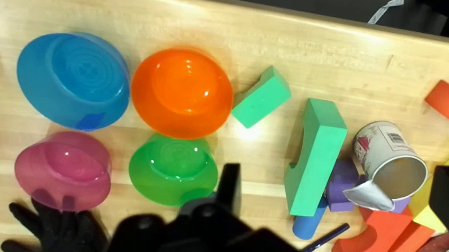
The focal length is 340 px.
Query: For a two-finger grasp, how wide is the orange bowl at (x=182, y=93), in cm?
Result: 11.7 cm
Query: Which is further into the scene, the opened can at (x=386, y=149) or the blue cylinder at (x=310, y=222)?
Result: The blue cylinder
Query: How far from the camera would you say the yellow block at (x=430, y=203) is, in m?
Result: 0.163 m
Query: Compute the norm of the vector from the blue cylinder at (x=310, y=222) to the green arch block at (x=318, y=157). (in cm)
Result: 16.5 cm
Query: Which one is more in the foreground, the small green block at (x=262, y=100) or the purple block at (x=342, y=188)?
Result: The small green block
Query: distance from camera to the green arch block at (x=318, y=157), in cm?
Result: 42.5 cm
